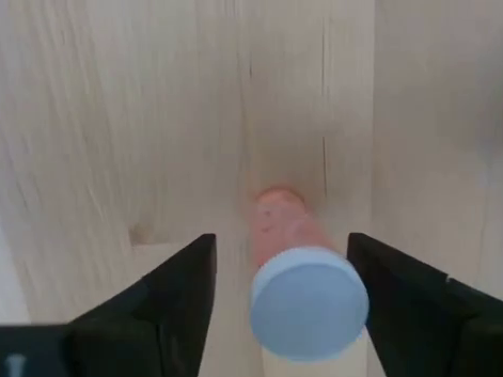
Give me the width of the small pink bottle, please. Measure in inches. Somewhere near 0.9 inches.
